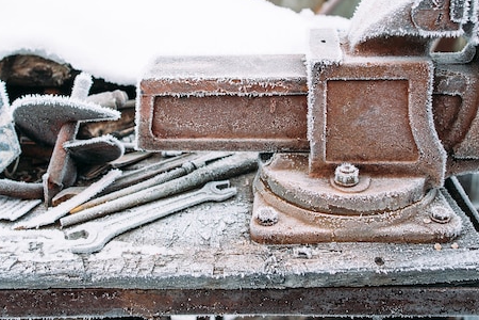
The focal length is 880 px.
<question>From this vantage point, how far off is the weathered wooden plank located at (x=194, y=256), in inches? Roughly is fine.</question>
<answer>34</answer>
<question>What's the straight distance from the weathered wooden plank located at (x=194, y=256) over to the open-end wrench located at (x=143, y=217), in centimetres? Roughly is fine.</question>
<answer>9</answer>
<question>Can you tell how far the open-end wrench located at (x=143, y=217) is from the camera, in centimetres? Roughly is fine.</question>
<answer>93</answer>
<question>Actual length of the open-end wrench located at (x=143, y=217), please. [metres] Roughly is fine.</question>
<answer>0.18</answer>
